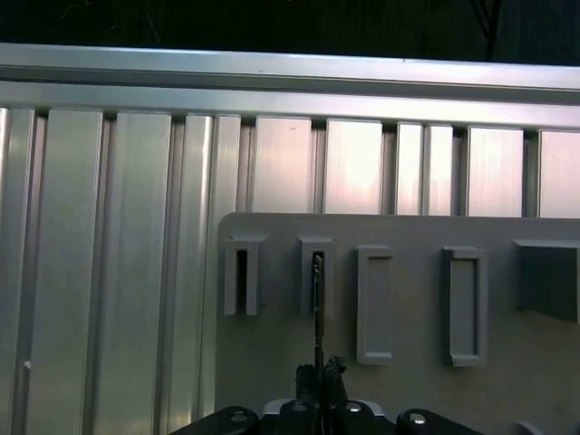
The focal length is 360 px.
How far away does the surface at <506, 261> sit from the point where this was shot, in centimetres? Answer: 19.1 centimetres or so.
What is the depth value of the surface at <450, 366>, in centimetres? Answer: Close to 18.8 centimetres.
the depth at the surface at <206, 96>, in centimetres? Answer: About 20.2 centimetres from the camera.
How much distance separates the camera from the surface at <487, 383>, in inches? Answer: Maybe 7.4 inches.
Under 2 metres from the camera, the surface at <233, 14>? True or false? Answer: True
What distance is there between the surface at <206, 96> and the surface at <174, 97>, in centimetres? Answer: It comes to 1.8 centimetres.
